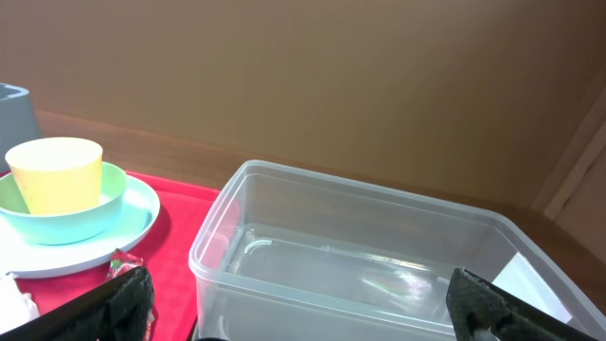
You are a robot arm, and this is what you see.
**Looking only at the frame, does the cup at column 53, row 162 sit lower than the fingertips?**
No.

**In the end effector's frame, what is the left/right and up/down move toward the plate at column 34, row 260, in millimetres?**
Left by 252 millimeters, down by 127 millimeters.

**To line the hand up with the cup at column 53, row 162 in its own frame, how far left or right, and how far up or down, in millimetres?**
Left by 239 millimeters, down by 44 millimeters.

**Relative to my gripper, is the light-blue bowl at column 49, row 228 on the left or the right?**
Left.

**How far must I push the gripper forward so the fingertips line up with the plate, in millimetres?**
152 millimeters.

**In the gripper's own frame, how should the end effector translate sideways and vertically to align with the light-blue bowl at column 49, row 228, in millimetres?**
Left by 245 millimeters, down by 104 millimeters.

